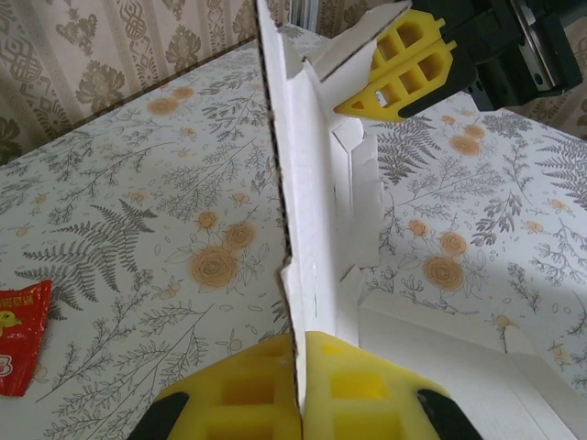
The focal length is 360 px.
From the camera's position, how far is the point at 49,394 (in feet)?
0.83

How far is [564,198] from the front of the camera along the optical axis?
42.7 cm

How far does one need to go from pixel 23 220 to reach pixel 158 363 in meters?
0.21

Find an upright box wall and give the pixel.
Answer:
[307, 184]

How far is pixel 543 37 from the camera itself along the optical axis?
6.01 inches

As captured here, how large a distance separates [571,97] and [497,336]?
433mm

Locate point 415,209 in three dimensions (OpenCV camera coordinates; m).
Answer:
(0.132, -0.012, 0.397)

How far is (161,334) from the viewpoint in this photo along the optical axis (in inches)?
11.35

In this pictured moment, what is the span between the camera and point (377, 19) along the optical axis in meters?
0.16

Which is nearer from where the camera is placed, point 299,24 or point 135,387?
point 135,387

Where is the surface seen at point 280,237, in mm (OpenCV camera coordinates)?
(-16, 17, 358)

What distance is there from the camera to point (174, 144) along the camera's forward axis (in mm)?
435

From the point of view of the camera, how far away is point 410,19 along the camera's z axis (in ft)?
0.53

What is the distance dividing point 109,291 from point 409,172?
13.65 inches

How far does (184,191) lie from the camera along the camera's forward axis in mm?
388

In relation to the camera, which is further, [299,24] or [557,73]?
[299,24]

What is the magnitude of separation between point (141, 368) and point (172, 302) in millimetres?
57

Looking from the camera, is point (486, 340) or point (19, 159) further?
point (19, 159)
